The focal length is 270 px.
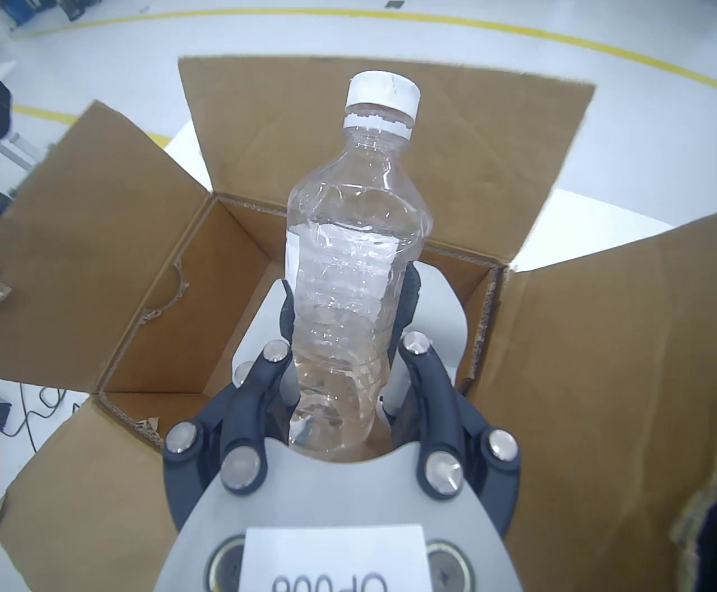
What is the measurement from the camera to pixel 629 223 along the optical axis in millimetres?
357

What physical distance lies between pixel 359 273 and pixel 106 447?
256 mm

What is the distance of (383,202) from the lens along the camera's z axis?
9.8 centimetres

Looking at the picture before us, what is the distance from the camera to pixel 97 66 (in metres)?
2.143

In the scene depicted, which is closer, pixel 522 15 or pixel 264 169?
pixel 264 169

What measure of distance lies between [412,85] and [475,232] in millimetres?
132

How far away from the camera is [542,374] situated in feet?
0.470

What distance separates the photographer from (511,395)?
0.508ft

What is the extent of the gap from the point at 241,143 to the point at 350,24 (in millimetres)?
2221

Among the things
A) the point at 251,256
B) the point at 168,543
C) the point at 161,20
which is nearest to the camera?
the point at 168,543

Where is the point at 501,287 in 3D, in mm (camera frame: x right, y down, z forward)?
(121, 1, 206)

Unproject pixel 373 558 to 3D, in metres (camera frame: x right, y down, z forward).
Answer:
(0.005, 0.050, 0.046)

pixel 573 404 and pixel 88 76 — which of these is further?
pixel 88 76

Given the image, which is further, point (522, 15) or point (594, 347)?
point (522, 15)

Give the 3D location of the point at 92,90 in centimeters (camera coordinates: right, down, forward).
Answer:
(-207.5, -161.0, 198.9)

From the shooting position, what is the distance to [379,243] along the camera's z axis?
9.7cm

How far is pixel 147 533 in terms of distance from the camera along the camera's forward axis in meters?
0.166

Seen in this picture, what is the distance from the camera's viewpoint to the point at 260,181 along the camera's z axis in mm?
259

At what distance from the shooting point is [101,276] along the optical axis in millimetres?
225

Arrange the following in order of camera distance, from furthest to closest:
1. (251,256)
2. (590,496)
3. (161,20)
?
1. (161,20)
2. (251,256)
3. (590,496)

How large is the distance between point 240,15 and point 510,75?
298.0 centimetres

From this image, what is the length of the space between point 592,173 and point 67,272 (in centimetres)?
161.3

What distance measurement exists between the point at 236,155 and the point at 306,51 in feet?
6.611
